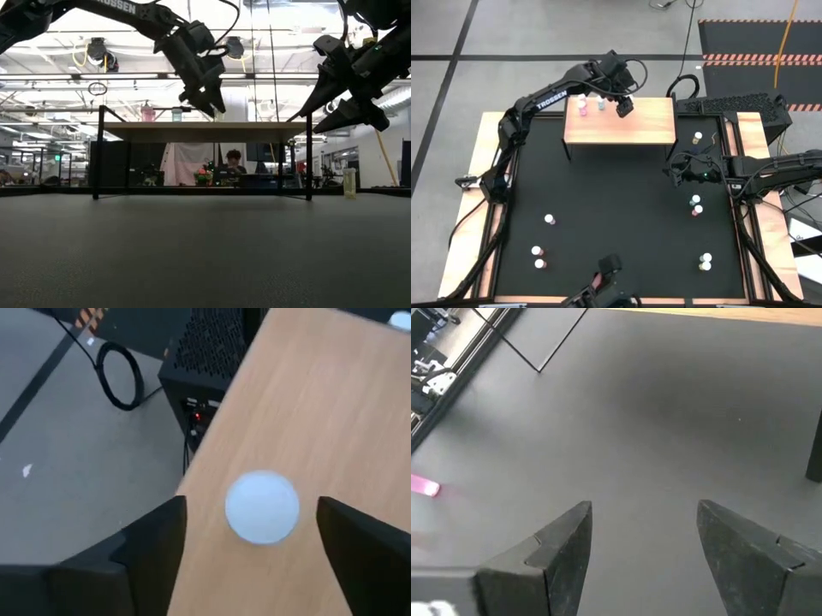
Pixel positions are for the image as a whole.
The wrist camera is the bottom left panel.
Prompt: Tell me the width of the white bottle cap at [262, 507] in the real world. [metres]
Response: 0.025

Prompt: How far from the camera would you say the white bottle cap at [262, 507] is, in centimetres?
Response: 9.4

